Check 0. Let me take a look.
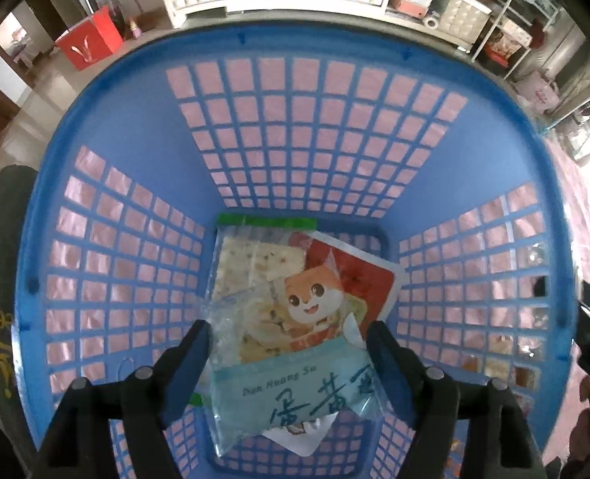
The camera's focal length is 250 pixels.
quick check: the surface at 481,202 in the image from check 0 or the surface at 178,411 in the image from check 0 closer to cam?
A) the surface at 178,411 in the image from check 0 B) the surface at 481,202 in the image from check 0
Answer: A
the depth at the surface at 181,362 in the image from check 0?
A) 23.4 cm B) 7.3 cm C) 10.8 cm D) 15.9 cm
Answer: B
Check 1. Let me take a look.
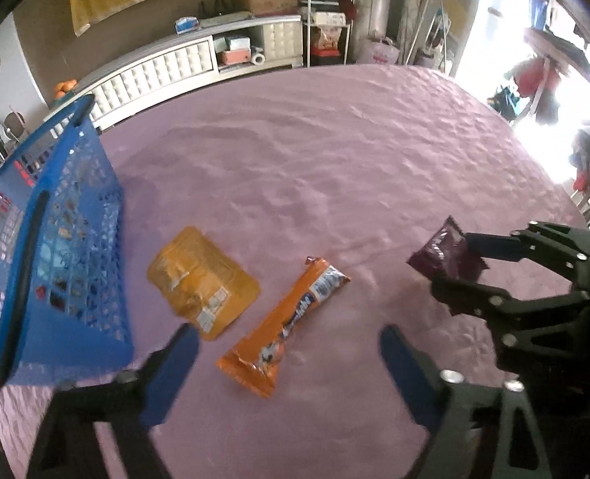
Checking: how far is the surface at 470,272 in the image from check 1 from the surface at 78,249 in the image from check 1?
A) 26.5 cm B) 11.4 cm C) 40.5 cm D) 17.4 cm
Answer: A
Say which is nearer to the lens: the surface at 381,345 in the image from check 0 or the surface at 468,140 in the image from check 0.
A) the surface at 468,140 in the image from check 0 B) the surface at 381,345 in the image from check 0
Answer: A
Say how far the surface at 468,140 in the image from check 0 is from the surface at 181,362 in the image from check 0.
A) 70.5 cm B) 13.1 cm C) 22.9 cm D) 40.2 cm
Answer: B
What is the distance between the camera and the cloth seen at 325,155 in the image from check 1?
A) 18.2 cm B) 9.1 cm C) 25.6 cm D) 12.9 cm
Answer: C
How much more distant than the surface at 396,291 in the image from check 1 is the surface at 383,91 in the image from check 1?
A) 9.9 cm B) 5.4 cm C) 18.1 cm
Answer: C
